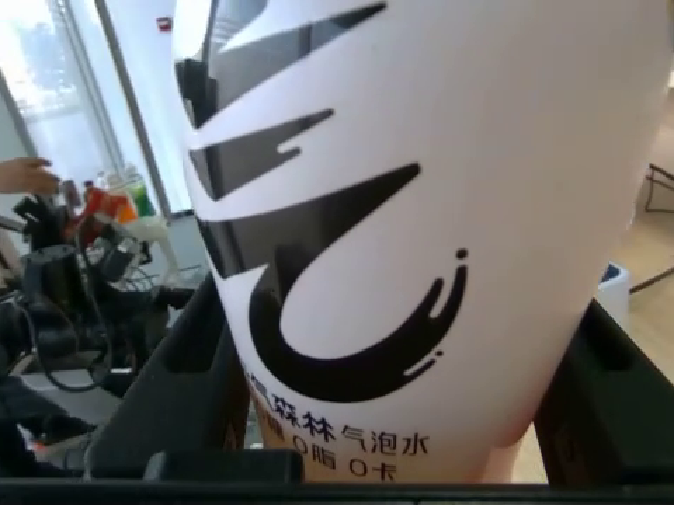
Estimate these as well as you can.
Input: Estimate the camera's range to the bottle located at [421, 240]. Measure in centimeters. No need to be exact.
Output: 6 centimeters, roughly.
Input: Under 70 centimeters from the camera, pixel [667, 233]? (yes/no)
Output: Yes.
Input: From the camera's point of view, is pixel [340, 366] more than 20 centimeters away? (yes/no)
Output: No.
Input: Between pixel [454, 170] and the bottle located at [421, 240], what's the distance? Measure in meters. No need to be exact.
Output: Looks like 0.01 meters.
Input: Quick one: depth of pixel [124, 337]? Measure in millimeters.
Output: Its depth is about 506 millimeters.
